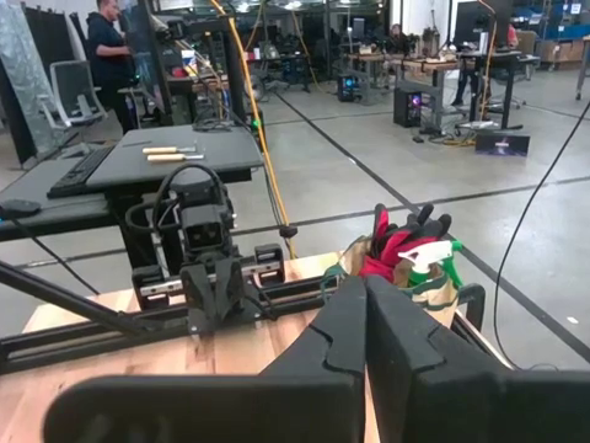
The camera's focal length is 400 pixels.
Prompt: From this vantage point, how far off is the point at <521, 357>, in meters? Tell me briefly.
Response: Roughly 1.66 m from the viewpoint.

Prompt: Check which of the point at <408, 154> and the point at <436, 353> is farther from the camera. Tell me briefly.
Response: The point at <408, 154> is further away.

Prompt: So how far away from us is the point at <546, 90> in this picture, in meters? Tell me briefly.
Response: Around 6.38 m.

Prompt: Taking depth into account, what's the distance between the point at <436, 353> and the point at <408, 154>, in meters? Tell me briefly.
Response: Somewhere around 4.45 m.

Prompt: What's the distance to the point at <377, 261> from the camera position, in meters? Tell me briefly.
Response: Looks like 0.62 m.

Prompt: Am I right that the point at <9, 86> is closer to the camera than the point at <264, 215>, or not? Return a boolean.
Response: false

